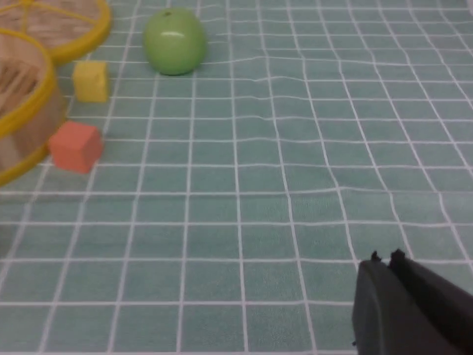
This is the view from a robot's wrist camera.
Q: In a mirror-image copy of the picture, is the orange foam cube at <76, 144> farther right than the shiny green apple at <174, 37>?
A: Yes
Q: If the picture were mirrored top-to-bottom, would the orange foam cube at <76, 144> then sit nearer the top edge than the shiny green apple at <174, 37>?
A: Yes
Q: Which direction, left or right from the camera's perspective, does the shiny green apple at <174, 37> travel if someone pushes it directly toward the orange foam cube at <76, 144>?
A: Left
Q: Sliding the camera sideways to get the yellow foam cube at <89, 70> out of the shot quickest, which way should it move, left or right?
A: Right
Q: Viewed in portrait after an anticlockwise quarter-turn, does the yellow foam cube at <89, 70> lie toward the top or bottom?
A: Bottom
